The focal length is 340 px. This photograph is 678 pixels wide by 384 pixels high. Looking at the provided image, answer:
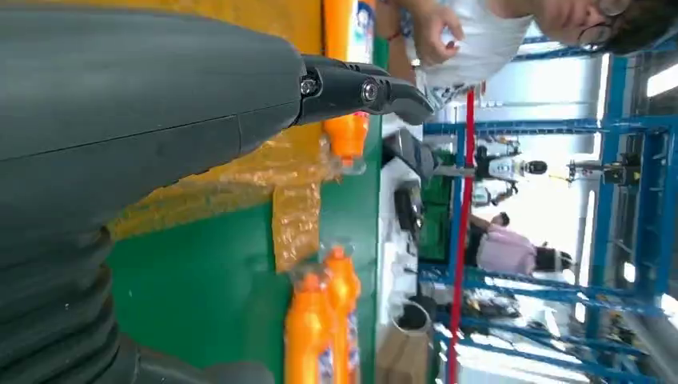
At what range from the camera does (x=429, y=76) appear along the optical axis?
90.8cm

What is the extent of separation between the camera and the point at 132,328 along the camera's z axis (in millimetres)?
289

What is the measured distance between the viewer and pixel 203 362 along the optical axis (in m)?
0.363
